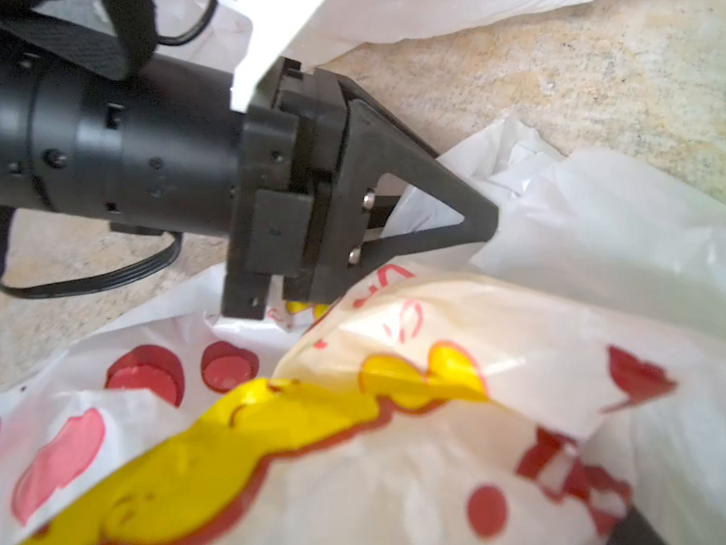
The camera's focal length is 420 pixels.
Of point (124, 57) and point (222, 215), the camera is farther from point (222, 215).
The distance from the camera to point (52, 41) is 4.7 in.
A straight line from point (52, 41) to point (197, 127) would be 1.6 in long.
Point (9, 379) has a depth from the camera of 9.3 in.
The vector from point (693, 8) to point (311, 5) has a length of 10.2 in.
